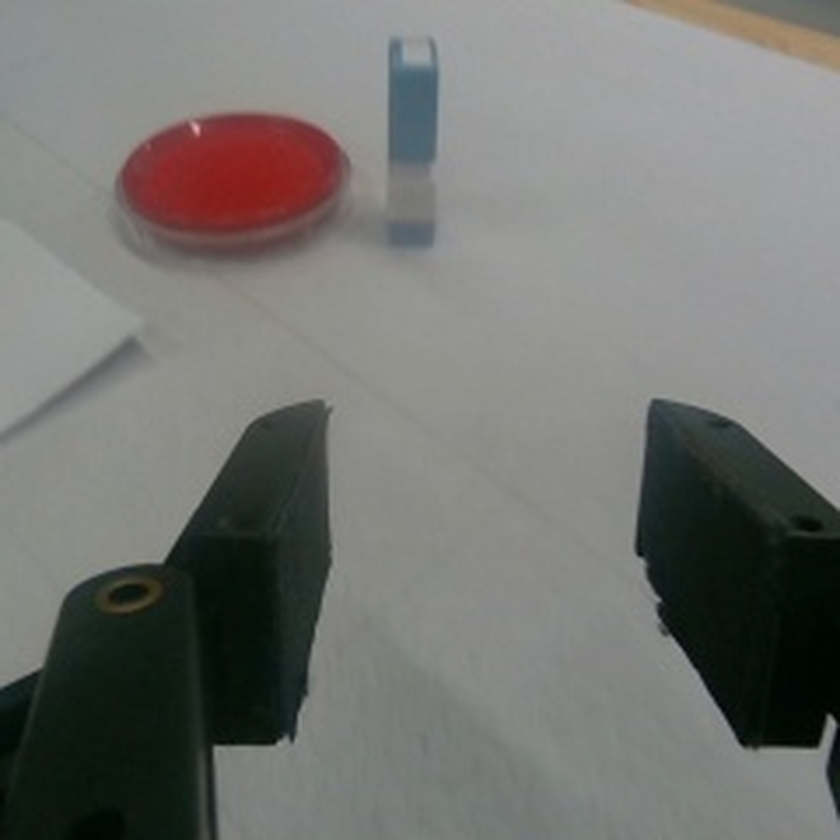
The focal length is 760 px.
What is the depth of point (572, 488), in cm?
18.8
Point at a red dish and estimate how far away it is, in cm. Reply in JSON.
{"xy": [236, 176], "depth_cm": 26.3}
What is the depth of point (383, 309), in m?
0.234
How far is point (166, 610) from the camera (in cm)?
6.5
